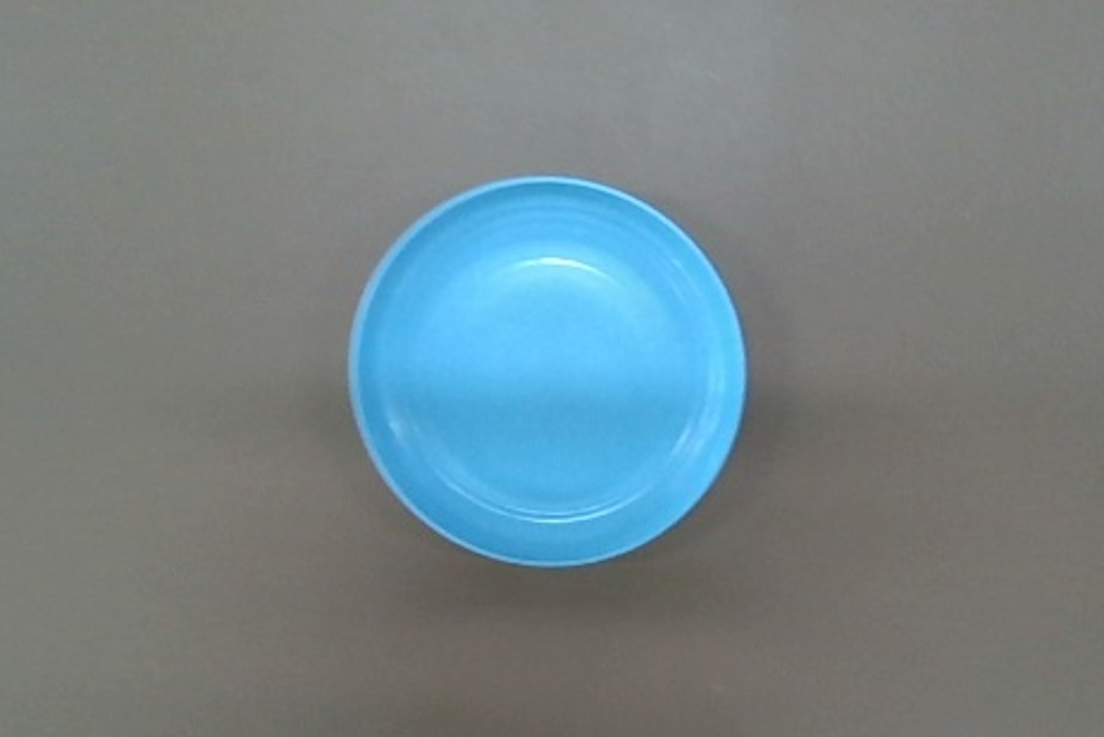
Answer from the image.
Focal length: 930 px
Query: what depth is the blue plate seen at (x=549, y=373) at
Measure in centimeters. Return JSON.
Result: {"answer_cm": 47.9}
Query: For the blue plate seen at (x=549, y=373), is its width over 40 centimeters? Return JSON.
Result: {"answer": false}
